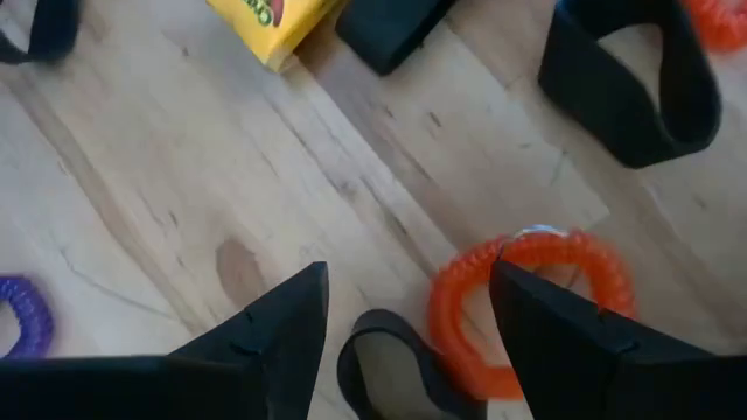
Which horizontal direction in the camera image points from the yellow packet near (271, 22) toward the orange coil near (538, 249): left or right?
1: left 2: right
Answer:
2
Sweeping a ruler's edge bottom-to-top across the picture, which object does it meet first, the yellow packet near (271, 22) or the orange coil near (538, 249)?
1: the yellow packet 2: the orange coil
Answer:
2
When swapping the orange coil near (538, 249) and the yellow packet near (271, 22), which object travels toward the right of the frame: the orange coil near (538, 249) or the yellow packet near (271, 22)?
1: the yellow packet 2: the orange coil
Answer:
1
